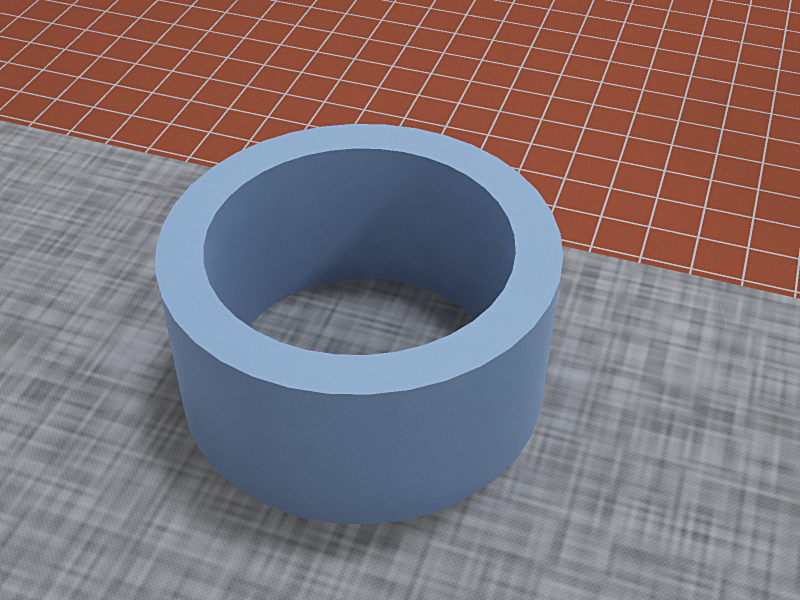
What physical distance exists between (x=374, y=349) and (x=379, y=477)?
6.1cm

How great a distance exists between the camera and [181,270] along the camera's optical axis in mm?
255

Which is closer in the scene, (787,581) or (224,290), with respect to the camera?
(787,581)

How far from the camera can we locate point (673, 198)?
1315 mm

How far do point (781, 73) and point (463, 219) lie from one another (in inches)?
53.65

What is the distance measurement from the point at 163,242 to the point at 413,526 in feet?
0.302

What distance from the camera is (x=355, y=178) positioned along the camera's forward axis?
297 millimetres

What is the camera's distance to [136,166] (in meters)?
0.363

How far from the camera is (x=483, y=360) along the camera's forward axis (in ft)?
0.771

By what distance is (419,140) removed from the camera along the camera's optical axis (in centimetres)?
29.3

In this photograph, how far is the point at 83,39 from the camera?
5.166ft

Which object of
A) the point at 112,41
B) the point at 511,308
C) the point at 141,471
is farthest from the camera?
the point at 112,41

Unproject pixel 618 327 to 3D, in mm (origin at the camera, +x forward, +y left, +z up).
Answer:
(310, -63, -8)

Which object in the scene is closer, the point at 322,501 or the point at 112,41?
the point at 322,501

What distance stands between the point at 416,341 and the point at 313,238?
4.2 cm

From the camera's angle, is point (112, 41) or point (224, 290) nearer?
point (224, 290)

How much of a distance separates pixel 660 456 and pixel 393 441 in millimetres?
78

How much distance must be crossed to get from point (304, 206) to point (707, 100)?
127.4 centimetres

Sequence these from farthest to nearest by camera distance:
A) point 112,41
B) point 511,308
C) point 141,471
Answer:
1. point 112,41
2. point 141,471
3. point 511,308

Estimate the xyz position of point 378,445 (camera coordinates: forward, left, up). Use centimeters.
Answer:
(24.0, 0.5, -3.2)

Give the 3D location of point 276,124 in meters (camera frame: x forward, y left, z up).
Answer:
(1.423, 0.163, 0.232)

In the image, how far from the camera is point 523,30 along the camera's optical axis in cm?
159.8

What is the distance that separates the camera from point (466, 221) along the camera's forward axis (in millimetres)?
292
